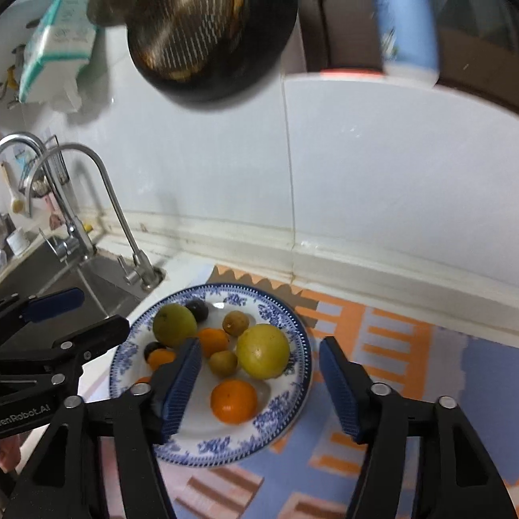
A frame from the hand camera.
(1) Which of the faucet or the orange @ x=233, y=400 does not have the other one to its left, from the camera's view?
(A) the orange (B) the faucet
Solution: B
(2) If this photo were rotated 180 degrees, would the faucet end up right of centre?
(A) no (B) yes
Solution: B
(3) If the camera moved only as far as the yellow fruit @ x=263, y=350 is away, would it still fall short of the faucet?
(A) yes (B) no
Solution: A
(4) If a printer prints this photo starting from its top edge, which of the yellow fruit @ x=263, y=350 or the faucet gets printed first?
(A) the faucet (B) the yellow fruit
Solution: A
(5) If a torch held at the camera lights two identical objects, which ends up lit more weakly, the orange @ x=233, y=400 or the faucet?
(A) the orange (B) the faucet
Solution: B
